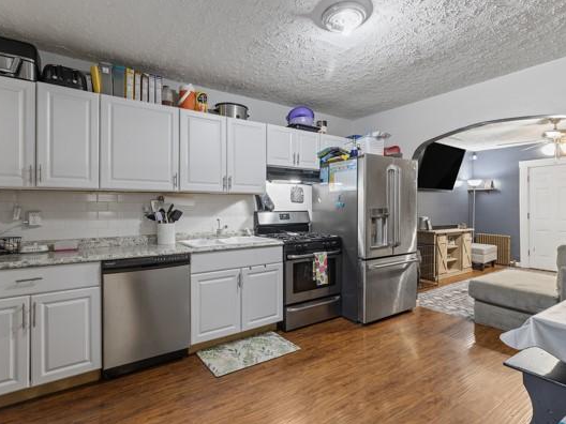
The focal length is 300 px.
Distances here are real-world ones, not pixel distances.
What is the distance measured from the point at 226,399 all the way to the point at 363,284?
186 cm

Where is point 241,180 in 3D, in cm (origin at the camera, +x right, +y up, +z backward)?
(-44, 34, -313)

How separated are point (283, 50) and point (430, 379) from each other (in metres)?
2.87

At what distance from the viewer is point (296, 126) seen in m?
3.58

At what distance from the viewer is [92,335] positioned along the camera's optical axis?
2.08m

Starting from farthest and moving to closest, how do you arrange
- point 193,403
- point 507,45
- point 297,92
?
point 297,92 > point 507,45 > point 193,403

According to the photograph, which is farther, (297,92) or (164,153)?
(297,92)

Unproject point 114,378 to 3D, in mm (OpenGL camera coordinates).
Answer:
(-1283, -1263, -2206)

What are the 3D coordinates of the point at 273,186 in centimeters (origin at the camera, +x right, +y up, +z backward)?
(-12, 32, -370)

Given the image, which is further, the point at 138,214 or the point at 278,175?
the point at 278,175

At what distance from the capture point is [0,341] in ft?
5.93

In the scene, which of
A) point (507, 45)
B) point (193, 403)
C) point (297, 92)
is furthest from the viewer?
point (297, 92)

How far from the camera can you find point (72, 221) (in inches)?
99.3

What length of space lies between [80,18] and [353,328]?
11.8 ft

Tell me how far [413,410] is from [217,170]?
97.5 inches

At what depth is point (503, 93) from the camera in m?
3.11

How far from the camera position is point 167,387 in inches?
83.6

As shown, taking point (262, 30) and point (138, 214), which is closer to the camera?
point (262, 30)

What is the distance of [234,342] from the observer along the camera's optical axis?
2798 mm

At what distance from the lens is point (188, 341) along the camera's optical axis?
248 centimetres

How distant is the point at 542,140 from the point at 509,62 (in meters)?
4.36

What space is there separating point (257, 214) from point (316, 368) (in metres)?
1.77

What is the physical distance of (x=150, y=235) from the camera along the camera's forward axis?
2891 millimetres
